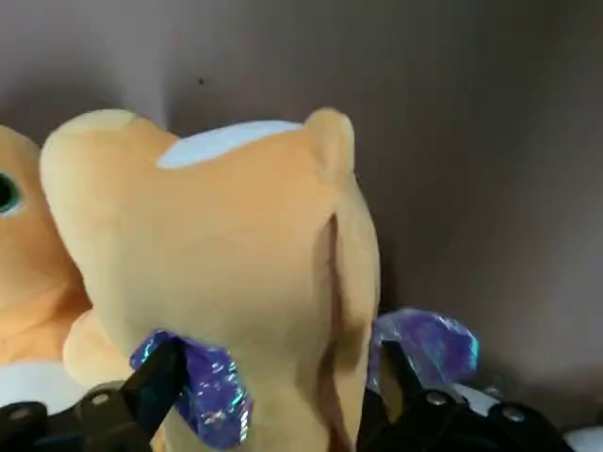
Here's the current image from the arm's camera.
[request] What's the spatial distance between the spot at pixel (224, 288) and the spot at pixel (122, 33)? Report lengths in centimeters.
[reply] 18.1
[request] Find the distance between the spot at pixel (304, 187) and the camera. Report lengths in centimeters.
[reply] 11.3
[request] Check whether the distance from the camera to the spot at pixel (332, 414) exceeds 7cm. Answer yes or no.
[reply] yes
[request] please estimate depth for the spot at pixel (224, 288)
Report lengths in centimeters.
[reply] 12.1
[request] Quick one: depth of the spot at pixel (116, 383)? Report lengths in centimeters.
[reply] 11.3
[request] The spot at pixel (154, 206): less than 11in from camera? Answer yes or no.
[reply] yes
